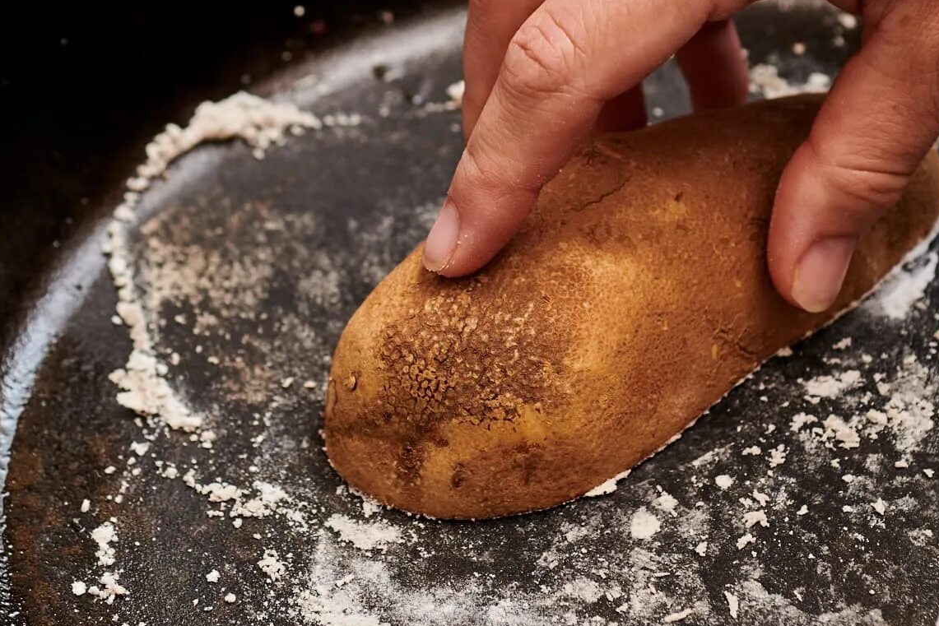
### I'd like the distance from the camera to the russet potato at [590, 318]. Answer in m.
0.564 m.

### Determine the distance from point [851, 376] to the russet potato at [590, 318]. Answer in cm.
They're about 5.6 cm apart.

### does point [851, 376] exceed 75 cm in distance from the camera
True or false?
False.

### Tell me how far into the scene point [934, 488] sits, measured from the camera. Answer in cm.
Point [934, 488] sits about 57.5 cm away.

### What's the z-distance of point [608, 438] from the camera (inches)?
Approximately 22.4 in.

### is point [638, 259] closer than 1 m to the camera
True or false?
True.

